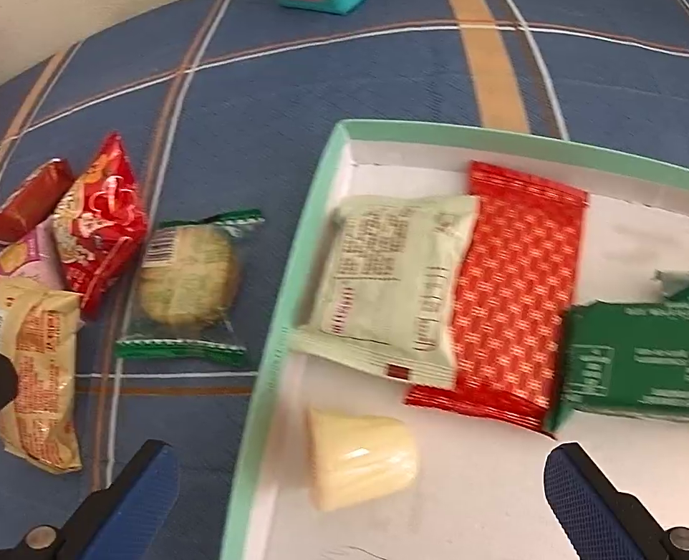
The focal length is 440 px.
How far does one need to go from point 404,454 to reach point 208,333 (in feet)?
0.327

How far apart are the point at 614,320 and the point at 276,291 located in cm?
14.5

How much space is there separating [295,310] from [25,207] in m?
0.205

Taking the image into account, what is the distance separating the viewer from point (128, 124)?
11.00 inches

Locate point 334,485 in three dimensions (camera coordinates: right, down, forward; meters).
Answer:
(-0.004, 0.064, 0.128)

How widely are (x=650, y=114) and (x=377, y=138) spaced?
0.174 metres

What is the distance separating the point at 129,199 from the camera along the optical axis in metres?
0.219

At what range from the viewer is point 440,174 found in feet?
0.697

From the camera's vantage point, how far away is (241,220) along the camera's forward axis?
0.704 feet

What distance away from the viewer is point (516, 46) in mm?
243

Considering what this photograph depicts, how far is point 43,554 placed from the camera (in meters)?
0.054

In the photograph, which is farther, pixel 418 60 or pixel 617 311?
pixel 418 60

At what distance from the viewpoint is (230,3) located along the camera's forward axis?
33.4 centimetres

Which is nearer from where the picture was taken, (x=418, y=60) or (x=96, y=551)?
(x=96, y=551)

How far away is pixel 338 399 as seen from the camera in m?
0.175

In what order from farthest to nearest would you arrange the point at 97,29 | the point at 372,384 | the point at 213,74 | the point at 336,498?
the point at 97,29 → the point at 213,74 → the point at 372,384 → the point at 336,498

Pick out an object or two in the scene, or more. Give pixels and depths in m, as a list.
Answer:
- red packet (516, 305): 0.167 m
- pale green packet (394, 287): 0.165 m

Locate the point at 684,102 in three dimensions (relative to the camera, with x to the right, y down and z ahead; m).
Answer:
(0.221, -0.124, 0.210)
